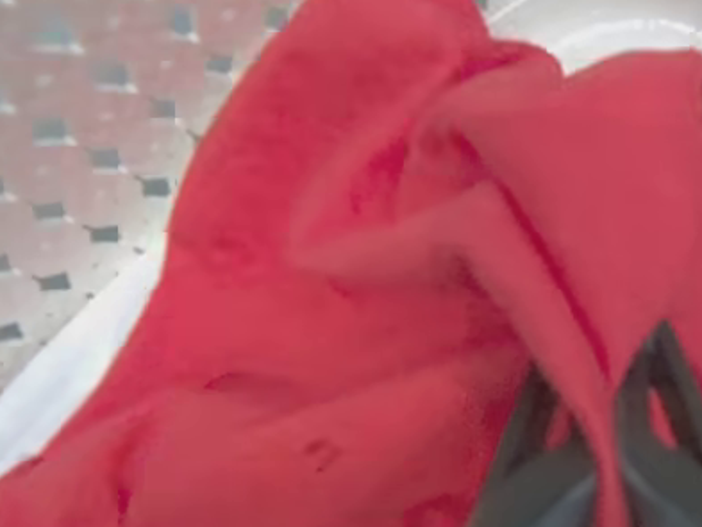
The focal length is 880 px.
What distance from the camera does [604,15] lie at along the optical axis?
0.196m

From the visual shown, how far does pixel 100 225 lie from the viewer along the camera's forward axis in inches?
7.63

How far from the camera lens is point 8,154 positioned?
0.165 m

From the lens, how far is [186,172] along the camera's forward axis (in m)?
0.193

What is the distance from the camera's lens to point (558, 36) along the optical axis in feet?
0.656

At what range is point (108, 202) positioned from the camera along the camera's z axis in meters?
0.190

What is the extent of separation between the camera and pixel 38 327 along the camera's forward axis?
20.5 cm

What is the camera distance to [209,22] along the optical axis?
169 millimetres
